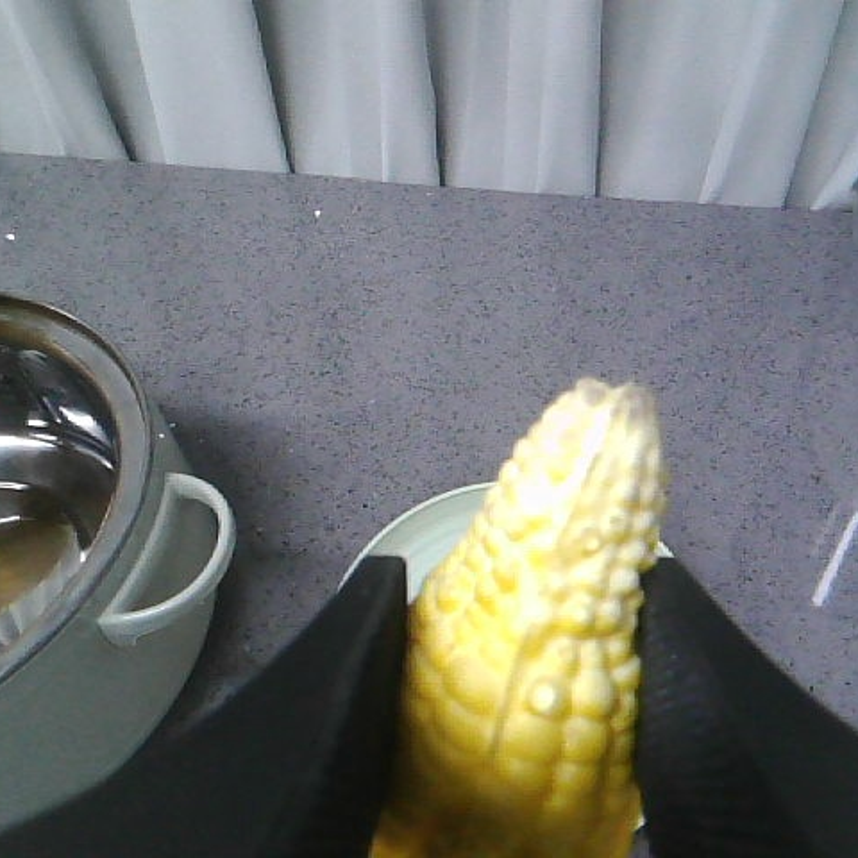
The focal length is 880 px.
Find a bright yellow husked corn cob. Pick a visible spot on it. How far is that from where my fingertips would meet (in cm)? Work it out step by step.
Where the fingertips would meet: pixel (521, 620), depth ≈ 12.0 cm
Bright yellow husked corn cob: pixel (521, 674), depth ≈ 10.4 cm
Ahead = object depth - fingertip depth = 10.4 - 12.0 = -1.6 cm
Right of the fingertips ≈ 0.0 cm
Down from the fingertips ≈ 0.2 cm
Distance = √(ahead² + right² + down²) = √((-1.6)² + 0.0² + 0.2²) = 1.6 cm
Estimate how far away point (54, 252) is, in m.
0.661
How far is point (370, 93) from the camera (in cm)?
68.6
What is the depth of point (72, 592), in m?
0.348
